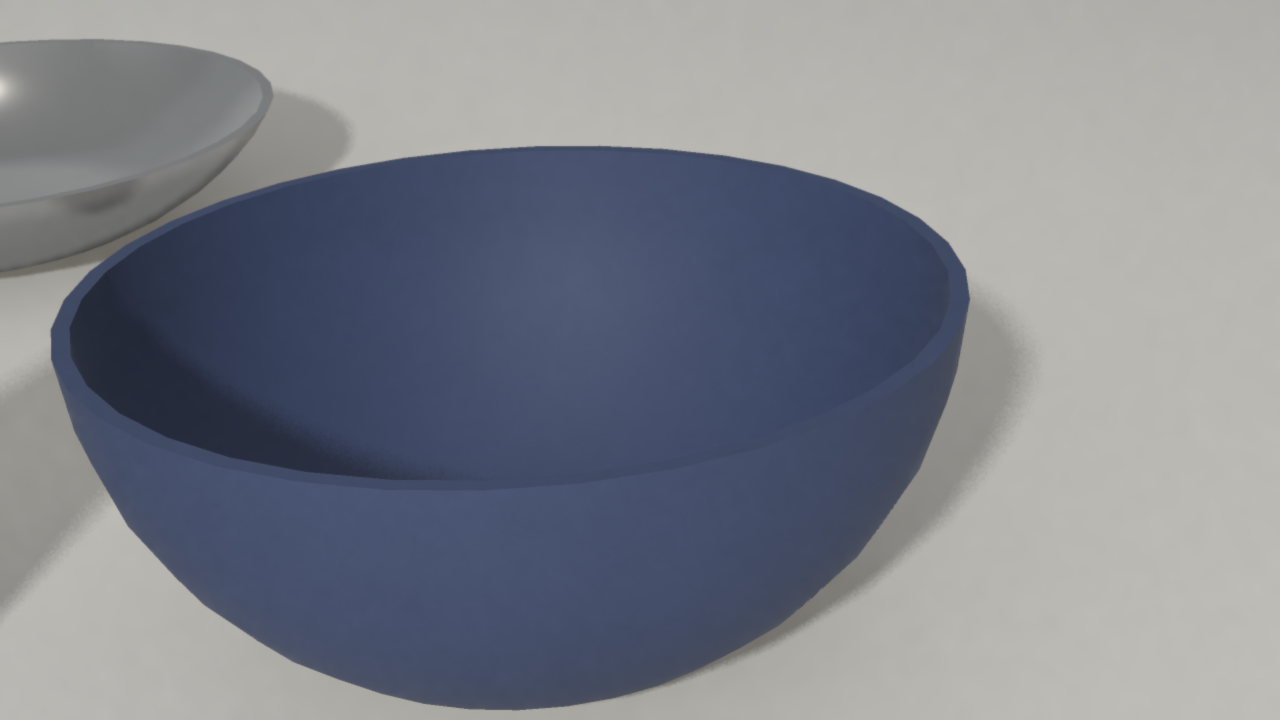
(1) I'm trying to tell which is farther from the camera, the spot at (582,94) or the bowl at (510,378). Answer in a sentence.
Solution: The spot at (582,94) is more distant.
(2) From the camera's point of view, is the spot at (1275,49) or the spot at (709,291) farther away? Answer in a sentence.
Solution: It would be the spot at (1275,49).
(3) Give me the direct distance from the spot at (709,291) to the spot at (176,429). Tell me briefly.
Solution: Around 10.7 cm, point to point.
(4) Work out whether the spot at (653,240) or the spot at (299,574) is the more distant one. Answer in a sentence.
Solution: The spot at (653,240) is more distant.
(5) Distance, the bowl at (510,378) to the spot at (653,240)? Tell me briefly.
Solution: Roughly 3.9 cm.
(6) distance from camera to the spot at (867,304)? Answer in a sentence.
Solution: I'd estimate 38.6 cm.
(7) Find the distance between the spot at (299,574) and the spot at (867,304). Tell me briefly.
Solution: Straight line: 13.1 cm.
